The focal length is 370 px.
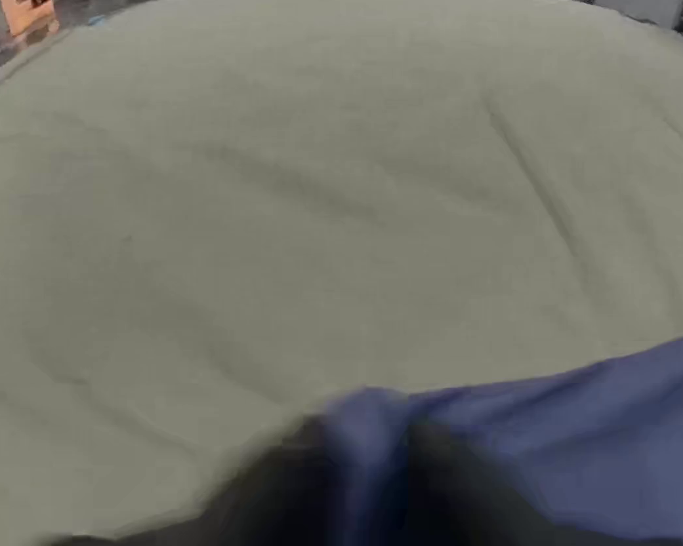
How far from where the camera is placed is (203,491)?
98mm

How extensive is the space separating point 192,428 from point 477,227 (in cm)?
13.9

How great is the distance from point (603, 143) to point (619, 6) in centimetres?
318.9

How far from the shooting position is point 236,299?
13.9 centimetres

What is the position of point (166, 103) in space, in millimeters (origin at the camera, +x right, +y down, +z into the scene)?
(-135, -127, 245)

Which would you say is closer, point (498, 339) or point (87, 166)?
point (498, 339)

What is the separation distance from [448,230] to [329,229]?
5.2 centimetres

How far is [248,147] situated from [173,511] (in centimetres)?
18.0

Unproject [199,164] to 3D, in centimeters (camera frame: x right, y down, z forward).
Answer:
(-8.0, -6.0, 19.3)

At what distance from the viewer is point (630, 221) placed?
0.16 m

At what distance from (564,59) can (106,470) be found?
471 mm

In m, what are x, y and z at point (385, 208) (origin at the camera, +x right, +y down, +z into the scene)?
(0.020, -0.029, 0.165)

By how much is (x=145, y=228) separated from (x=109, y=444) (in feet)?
0.33

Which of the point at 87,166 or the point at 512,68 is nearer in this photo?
the point at 87,166

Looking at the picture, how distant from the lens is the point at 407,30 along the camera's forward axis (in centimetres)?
32.6

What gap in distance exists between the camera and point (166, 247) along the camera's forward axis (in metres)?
0.16

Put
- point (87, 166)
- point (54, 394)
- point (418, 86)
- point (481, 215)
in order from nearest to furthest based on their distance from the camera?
point (54, 394)
point (481, 215)
point (87, 166)
point (418, 86)

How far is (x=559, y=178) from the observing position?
6.99 inches

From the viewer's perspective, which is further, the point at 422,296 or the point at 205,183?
the point at 205,183

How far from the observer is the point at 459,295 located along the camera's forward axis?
13.6cm

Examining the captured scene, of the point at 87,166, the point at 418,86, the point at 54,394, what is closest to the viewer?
the point at 54,394

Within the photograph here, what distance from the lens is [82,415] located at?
0.363ft

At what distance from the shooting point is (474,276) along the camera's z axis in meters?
0.14
